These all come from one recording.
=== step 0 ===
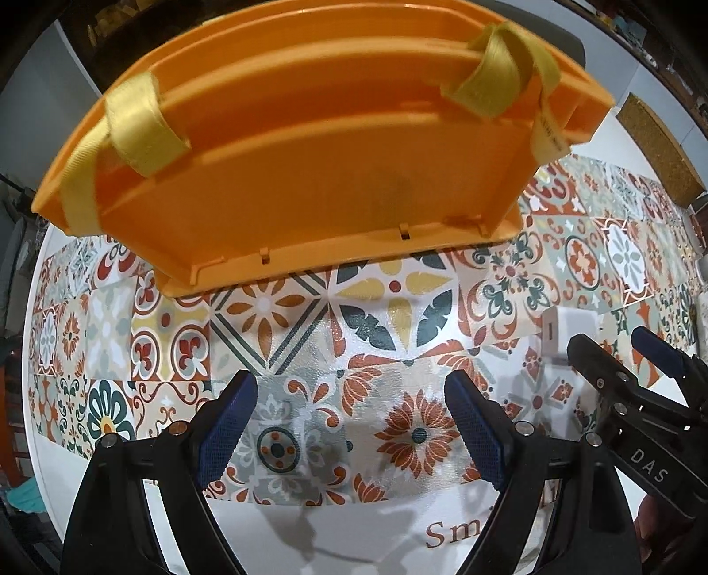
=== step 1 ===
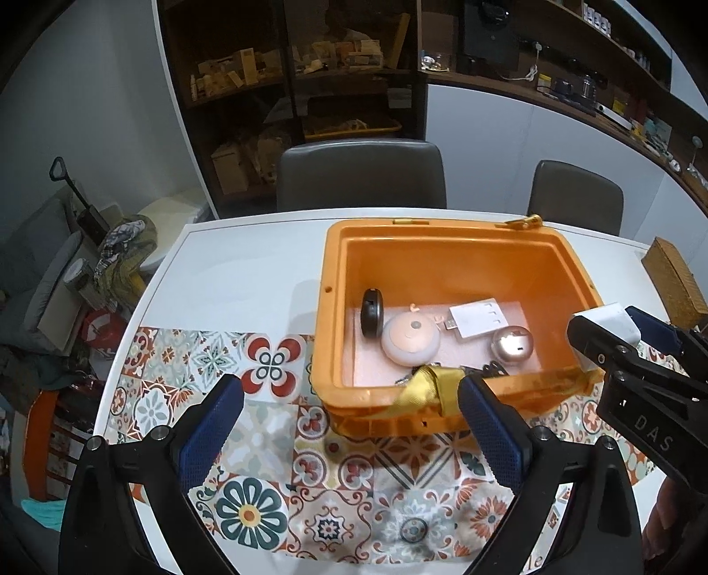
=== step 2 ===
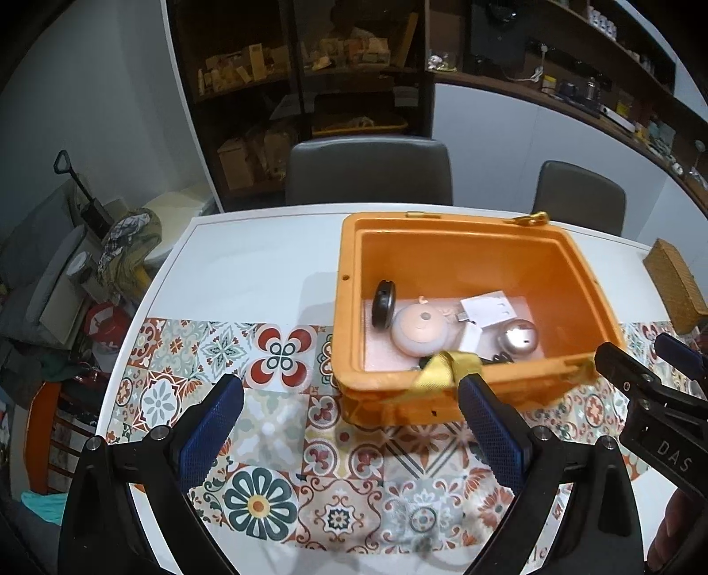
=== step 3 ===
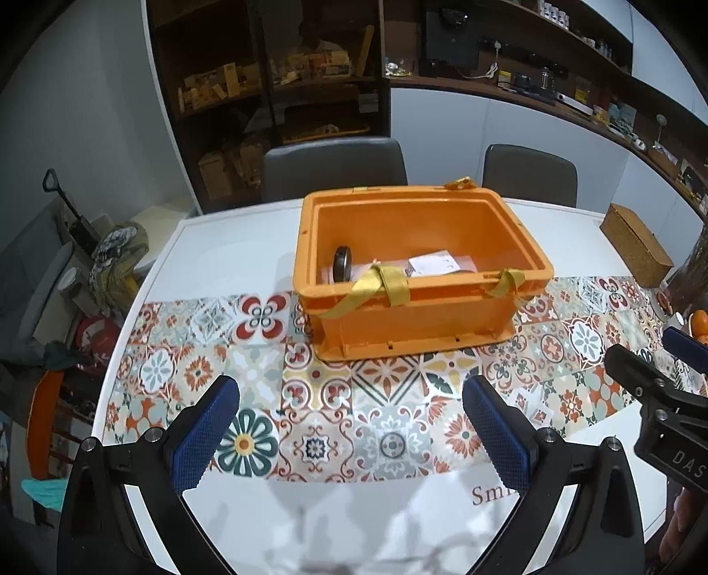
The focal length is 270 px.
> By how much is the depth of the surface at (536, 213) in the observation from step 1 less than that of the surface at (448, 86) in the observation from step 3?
18.4 cm
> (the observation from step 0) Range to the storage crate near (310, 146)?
8.7 cm
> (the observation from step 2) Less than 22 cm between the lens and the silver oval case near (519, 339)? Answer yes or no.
no
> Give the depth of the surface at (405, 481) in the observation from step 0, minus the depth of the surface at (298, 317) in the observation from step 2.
-24.2 cm
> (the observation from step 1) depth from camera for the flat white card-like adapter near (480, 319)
33.0 cm
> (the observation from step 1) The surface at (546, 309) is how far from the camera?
28.8 cm
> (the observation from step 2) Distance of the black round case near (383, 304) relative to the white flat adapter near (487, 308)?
15.1 cm
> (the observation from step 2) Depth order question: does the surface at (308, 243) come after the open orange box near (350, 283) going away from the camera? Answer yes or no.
yes
